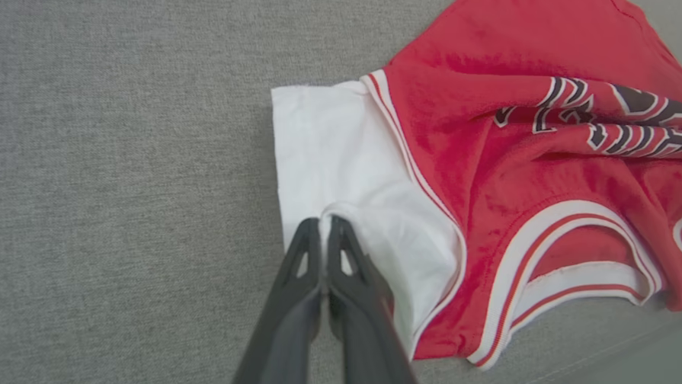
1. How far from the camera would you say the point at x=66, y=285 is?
Roughly 13.7 cm
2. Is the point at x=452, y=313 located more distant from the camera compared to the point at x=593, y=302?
No
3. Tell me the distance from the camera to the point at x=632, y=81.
Roughly 30.5 cm
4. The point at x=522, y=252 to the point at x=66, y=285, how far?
Roughly 22.5 cm
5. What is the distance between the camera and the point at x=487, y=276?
Roughly 20.1 cm
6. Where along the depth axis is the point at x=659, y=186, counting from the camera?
Roughly 26.5 cm
